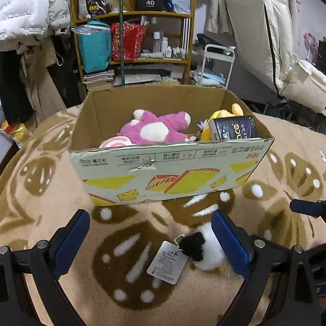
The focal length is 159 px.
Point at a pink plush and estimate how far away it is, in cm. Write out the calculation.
Position in the image: (153, 127)
Endpoints: (124, 126), (183, 129)
Size in the image = sqrt((183 - 124)^2 + (129 - 126)^2) = 59 px
Real size ≈ 9.6 cm
Distance = focal length * real size / size in the image = 159 * 9.6 / 59 = 25.9 cm
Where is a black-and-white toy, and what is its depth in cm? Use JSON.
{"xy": [204, 252], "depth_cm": 18.2}
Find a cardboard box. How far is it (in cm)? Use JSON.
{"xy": [166, 173], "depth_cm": 16.9}
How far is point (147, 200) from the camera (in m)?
0.213
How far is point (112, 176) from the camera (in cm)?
15.7
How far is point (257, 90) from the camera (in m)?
1.137
